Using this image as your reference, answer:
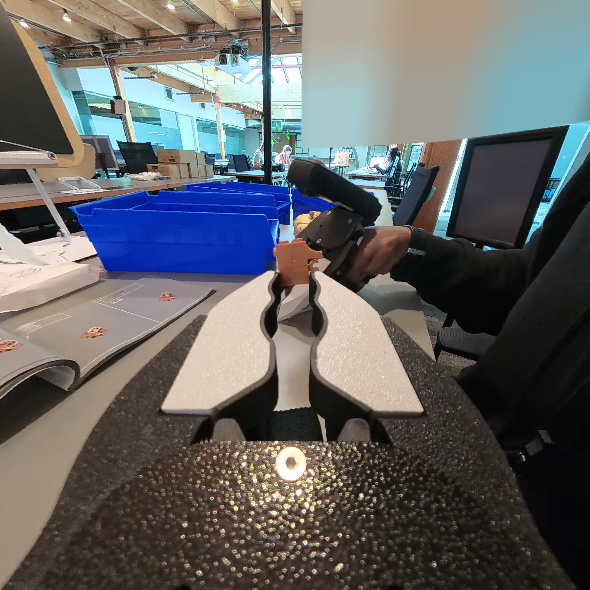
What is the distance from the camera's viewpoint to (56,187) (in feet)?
5.297

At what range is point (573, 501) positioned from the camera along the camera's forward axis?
0.444 ft

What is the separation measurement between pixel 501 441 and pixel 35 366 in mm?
351

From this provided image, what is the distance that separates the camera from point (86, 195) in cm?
154.0

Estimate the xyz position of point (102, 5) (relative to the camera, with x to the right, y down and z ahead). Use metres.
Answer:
(-3.530, -5.302, 4.532)

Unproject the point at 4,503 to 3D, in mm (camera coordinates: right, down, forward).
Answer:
(-165, 118, 140)

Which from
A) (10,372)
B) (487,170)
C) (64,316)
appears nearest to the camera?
(10,372)

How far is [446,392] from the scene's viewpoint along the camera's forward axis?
0.220 ft

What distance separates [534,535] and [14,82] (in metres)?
0.762

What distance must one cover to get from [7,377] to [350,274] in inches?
12.05

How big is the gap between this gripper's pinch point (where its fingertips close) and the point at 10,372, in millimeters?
211

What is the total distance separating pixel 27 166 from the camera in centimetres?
44.5

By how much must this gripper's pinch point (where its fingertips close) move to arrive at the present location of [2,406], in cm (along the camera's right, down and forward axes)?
(-22.5, 9.7, 4.8)

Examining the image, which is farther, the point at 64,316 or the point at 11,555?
the point at 64,316

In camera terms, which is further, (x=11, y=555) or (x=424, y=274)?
(x=424, y=274)

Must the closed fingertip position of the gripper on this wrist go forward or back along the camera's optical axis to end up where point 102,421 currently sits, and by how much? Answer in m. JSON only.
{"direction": "back", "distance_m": 0.083}

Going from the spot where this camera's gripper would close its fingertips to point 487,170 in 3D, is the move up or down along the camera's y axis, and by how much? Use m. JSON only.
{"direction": "up", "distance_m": 0.365}

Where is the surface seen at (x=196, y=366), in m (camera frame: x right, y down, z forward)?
(-0.029, 0.021, 0.074)

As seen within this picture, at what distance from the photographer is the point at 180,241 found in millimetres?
384

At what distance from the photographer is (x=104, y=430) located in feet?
0.190

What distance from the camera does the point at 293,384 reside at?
221 mm

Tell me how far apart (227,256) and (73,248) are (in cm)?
33.7

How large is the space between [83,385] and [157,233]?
0.776 feet

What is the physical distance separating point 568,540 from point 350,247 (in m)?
0.244

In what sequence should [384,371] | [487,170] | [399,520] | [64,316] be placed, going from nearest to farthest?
[399,520] → [384,371] → [64,316] → [487,170]

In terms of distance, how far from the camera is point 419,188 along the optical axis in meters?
0.953
